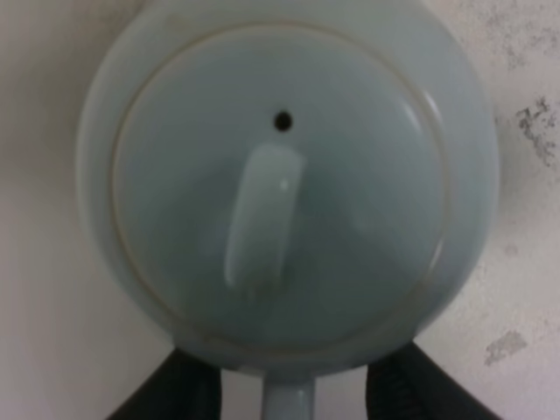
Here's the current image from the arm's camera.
physical length of the handle near 271,179 (inches): 0.8
the handle near 271,179 distance to camera (inches): 2.7
